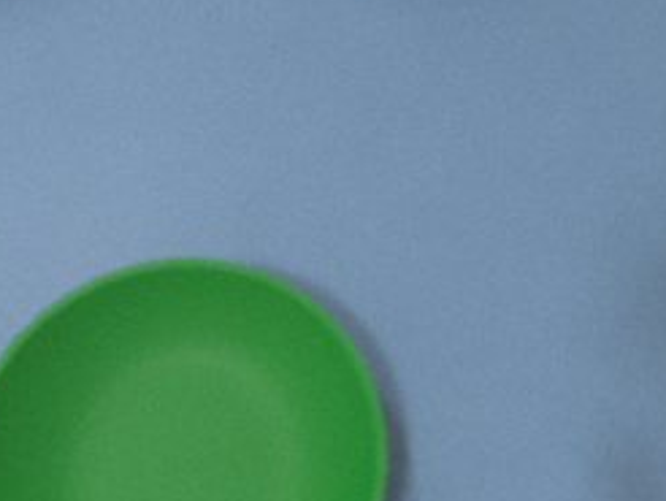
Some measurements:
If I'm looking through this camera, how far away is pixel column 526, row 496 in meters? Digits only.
0.311

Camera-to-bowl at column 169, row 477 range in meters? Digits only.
0.311

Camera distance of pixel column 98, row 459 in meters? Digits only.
0.313

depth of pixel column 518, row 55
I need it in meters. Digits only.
0.372

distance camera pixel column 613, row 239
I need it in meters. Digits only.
0.343

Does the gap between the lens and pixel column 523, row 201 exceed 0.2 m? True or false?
True.

